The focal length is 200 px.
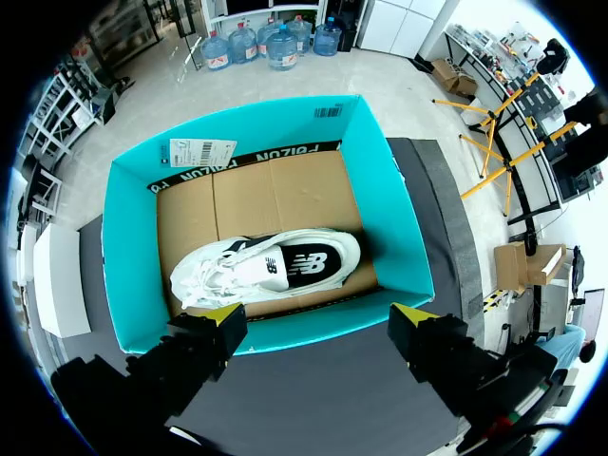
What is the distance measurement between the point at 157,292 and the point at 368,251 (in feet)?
1.271

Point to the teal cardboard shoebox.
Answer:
(129,276)

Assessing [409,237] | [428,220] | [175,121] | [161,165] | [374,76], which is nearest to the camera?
[409,237]

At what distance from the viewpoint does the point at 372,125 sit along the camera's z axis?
0.227 m

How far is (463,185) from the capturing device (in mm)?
1364

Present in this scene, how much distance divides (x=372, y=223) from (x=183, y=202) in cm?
34.6

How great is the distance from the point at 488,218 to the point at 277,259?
1970mm

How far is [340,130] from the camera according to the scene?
1.003ft

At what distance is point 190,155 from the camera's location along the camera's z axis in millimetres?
254

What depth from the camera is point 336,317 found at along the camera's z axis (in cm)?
21.9

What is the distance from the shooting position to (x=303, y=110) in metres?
0.241

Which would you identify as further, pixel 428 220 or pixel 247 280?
pixel 428 220

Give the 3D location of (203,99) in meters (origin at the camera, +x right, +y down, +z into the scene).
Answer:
(-1.018, -1.195, 1.254)

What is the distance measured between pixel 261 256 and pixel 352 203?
195 millimetres

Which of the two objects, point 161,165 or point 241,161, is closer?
point 161,165

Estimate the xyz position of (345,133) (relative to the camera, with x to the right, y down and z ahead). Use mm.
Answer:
(47, -175, 315)

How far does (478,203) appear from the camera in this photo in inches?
53.20

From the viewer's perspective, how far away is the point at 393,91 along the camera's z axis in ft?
4.906
